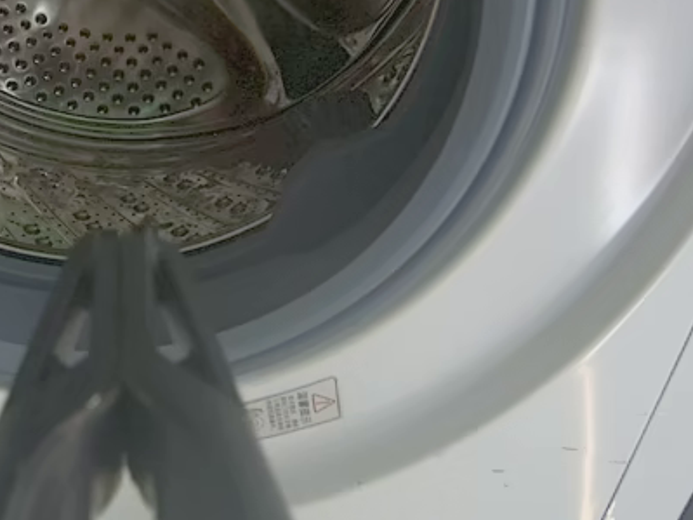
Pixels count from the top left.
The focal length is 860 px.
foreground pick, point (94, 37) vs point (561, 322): point (561, 322)
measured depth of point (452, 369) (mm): 402
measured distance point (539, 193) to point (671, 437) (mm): 143
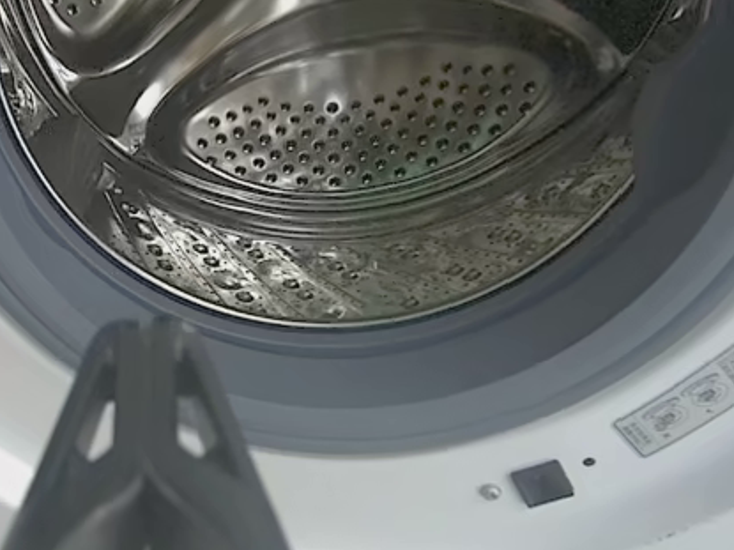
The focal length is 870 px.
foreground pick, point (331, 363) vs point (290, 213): point (331, 363)
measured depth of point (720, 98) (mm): 360
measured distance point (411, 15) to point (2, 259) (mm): 431
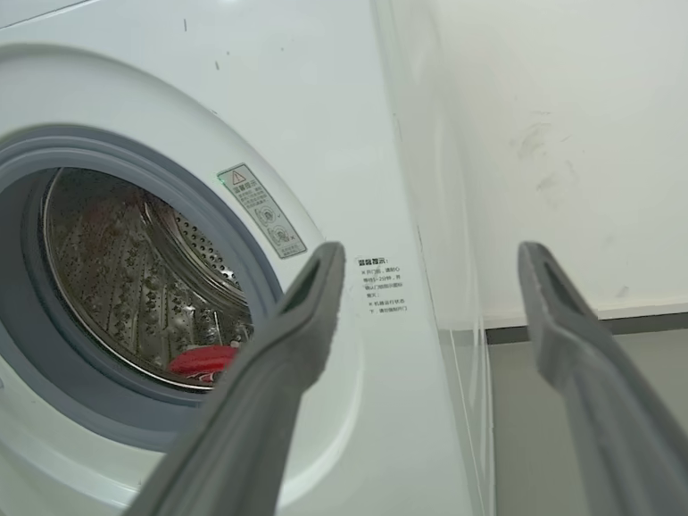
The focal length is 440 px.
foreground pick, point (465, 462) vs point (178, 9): point (178, 9)
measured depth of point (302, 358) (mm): 88
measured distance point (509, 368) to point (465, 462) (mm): 598
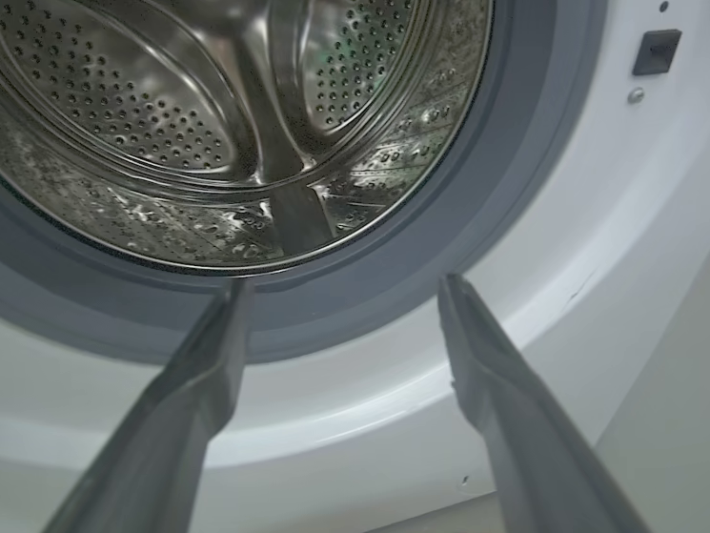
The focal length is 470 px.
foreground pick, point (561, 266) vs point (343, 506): point (561, 266)
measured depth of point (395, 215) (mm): 352
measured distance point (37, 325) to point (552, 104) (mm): 292
